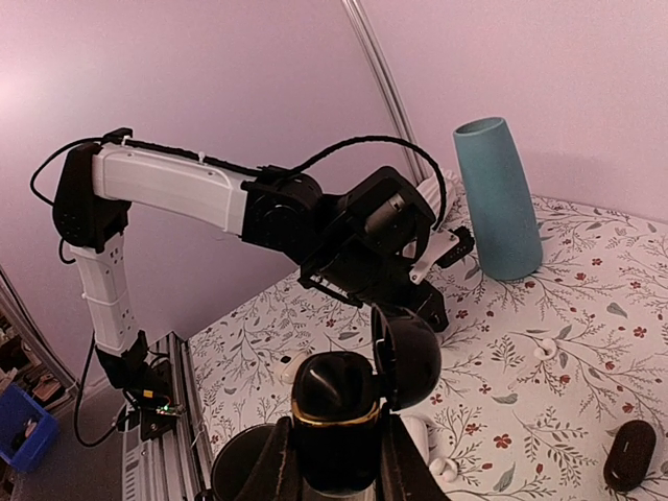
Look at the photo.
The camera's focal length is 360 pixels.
Input: is the camera less than 0.35 metres away from pixel (136, 327)
Answer yes or no.
Output: no
Input: pixel (576, 97) or pixel (535, 123) nearer to camera
Output: pixel (576, 97)
Input: Report the depth value at pixel (428, 407).
Output: 0.351 metres
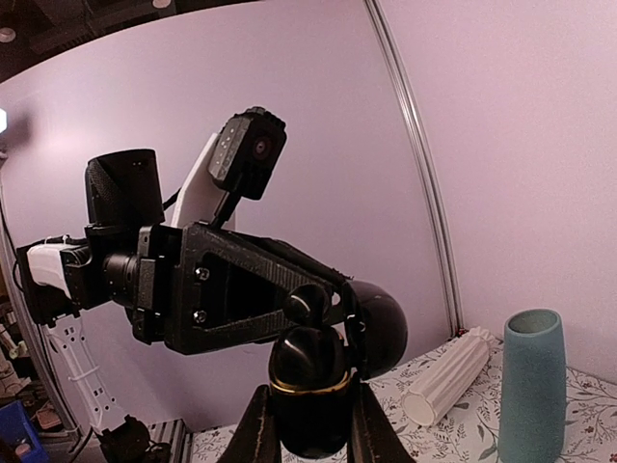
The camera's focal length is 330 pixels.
Input: is the camera less than 1.1 metres away from pixel (552, 192)
Answer yes or no.
Output: yes
Input: pixel (120, 195) or pixel (583, 239) nearer to camera
Output: pixel (120, 195)
Input: Report the depth value at pixel (204, 142).
Output: 0.656 metres
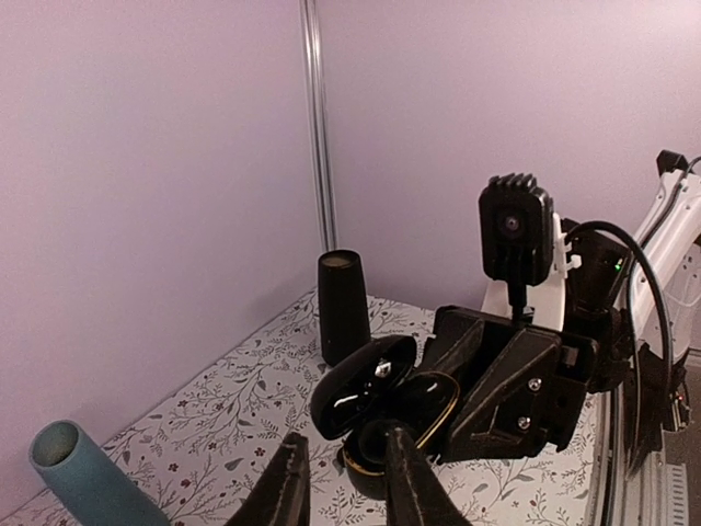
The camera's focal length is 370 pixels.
Input: is the camera less than 0.5 metres away from pixel (385, 295)
Answer yes or no.
Output: no
Input: pixel (620, 171) or pixel (510, 299) nearer to camera
Output: pixel (510, 299)
Input: Report the depth value at pixel (39, 425).
Output: 0.399 metres
